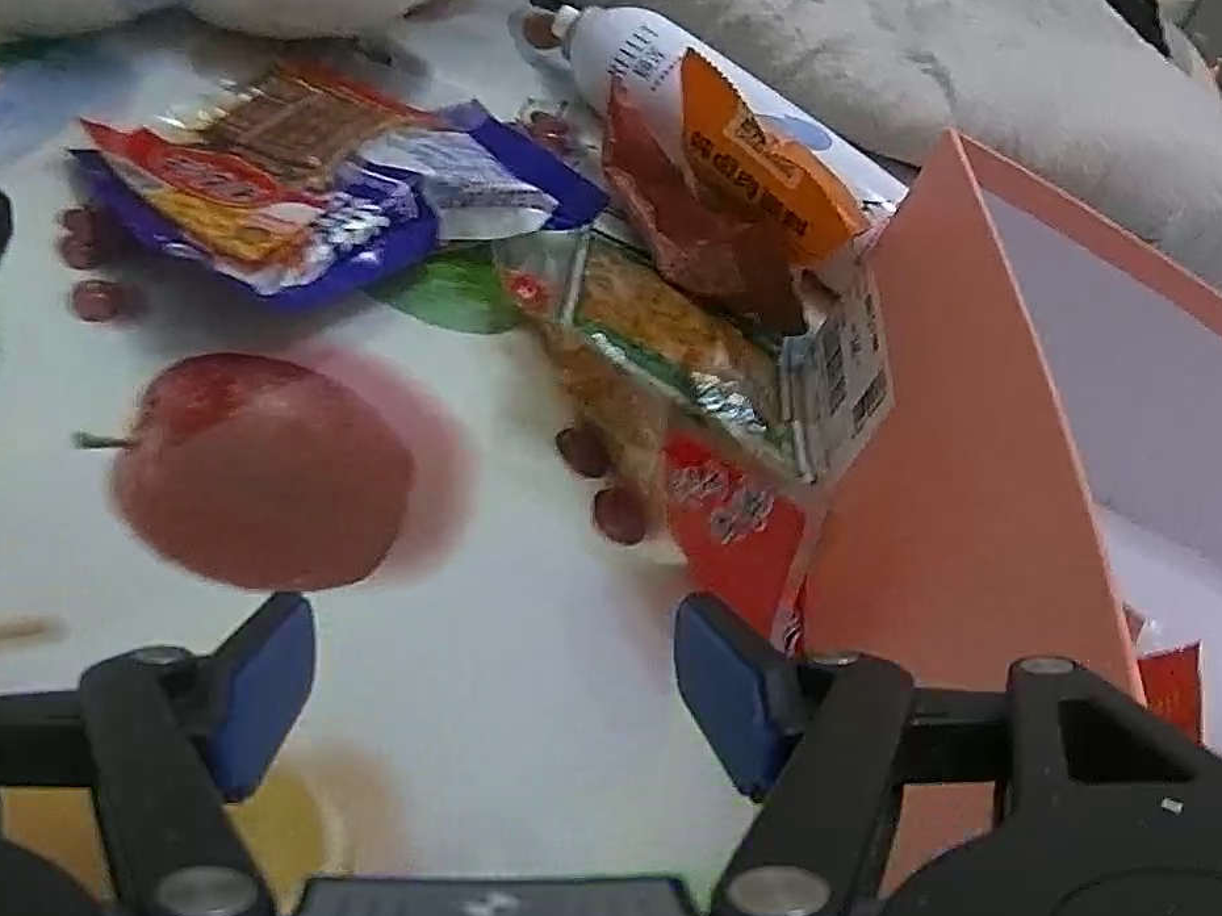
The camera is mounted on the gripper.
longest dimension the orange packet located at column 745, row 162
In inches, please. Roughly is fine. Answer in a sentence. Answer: The true length of the orange packet located at column 745, row 162, not its pixel size, is 3 inches.
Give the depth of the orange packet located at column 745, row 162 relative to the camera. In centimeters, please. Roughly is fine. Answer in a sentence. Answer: The camera sees the orange packet located at column 745, row 162 at a depth of 37 centimeters.
